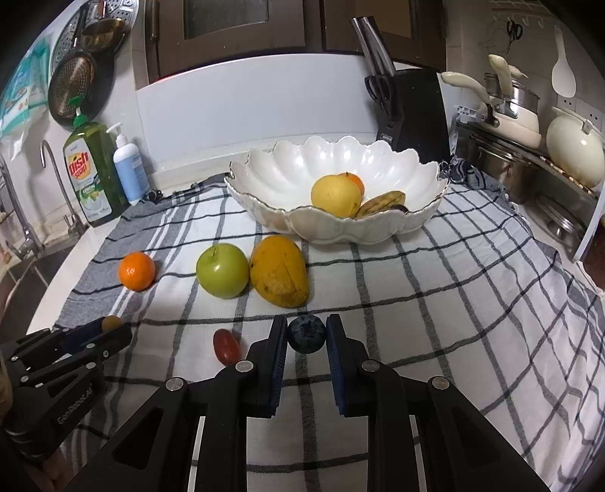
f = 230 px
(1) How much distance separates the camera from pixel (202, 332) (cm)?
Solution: about 17.8 centimetres
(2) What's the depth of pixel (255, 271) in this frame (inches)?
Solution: about 7.6 inches
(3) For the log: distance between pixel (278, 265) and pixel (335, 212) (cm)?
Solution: about 9.6 centimetres
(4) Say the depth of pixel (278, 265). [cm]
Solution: about 19.0 centimetres
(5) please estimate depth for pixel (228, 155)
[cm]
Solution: about 43.5 centimetres
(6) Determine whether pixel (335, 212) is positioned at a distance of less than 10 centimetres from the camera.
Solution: no
